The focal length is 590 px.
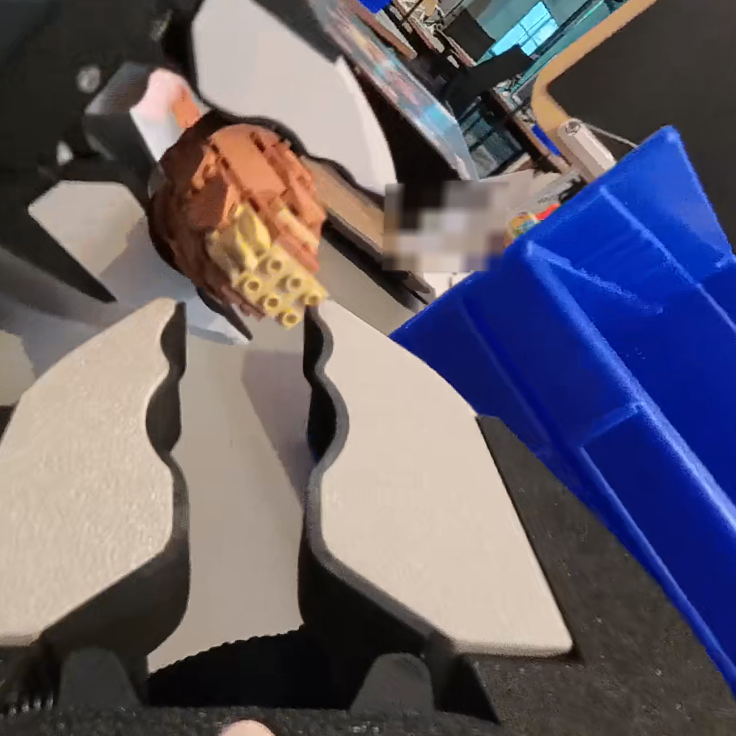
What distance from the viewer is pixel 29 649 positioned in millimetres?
57

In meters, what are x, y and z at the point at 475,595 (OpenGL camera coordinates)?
(0.011, -0.026, -0.073)

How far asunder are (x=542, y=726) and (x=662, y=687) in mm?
14

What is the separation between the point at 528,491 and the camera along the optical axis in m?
0.089

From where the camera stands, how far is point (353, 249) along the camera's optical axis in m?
0.467

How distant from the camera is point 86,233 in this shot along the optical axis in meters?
0.161

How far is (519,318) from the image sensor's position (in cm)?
21.4

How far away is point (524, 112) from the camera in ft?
12.602

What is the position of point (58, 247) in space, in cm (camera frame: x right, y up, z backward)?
(-9.3, 3.6, -16.0)

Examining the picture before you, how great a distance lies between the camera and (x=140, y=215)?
0.543ft

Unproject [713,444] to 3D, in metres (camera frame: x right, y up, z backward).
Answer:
(0.213, -0.047, -0.443)

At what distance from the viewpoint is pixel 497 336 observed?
0.717 ft

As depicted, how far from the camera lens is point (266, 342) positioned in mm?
303
